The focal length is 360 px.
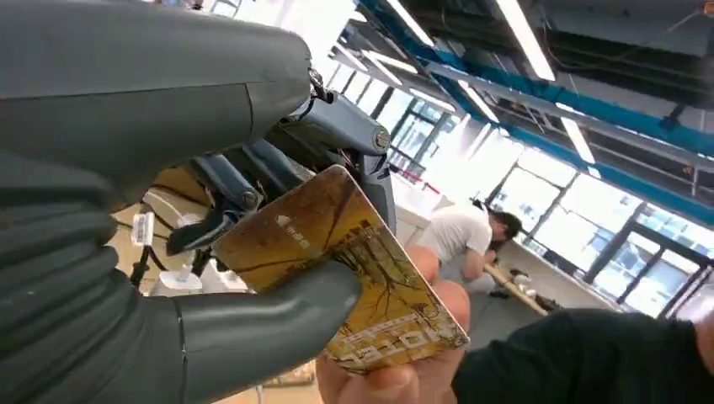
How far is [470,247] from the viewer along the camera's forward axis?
6.097 ft

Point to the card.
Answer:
(383, 290)

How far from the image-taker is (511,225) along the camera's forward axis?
208.1cm

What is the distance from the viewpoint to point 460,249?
6.119ft
